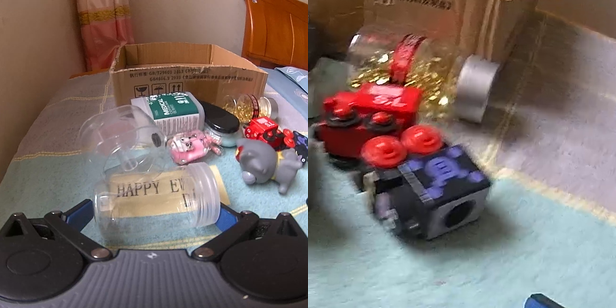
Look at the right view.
(1) What's the depth of the surface at <526, 282> in this frame?
Solution: About 16.9cm
(2) I'm wondering how far the surface at <366, 25> is from the surface at <552, 117>.
Solution: About 14.8cm
(3) Can you tell how far the surface at <487, 244> is from the camera?
Solution: About 18.1cm
(4) Is the camera closer to the surface at <552, 117> than to the surface at <329, 253>? Answer yes or no.
Solution: No
(5) depth of the surface at <416, 272>
Solution: About 16.1cm
(6) How far off is the surface at <313, 189> from whoever took this picture?
Solution: About 18.0cm
(7) Give me the range from the camera to the surface at <366, 25>.
Solution: About 26.0cm
(8) Measure the straight-line distance from the surface at <329, 253> to the surface at <313, 189>.
Solution: About 3.7cm
